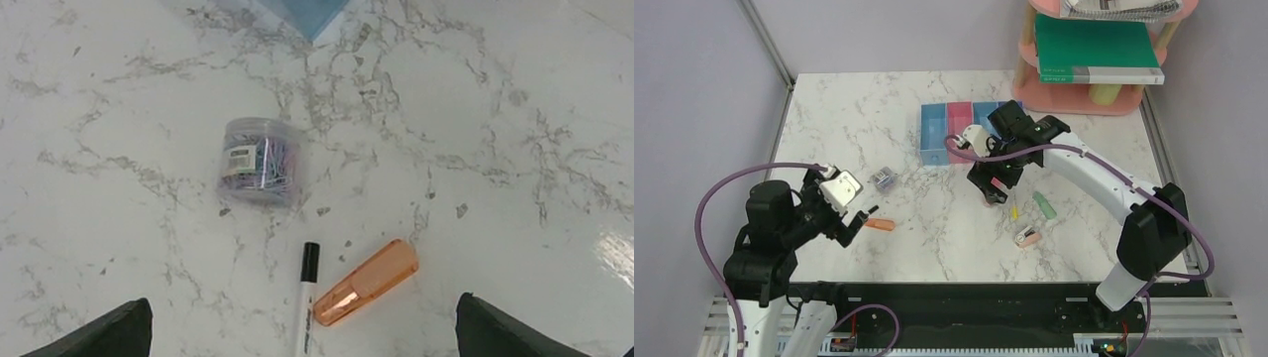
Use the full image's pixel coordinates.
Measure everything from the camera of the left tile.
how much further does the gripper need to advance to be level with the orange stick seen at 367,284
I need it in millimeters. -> 140 millimeters.
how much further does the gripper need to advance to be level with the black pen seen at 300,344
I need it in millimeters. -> 113 millimeters.
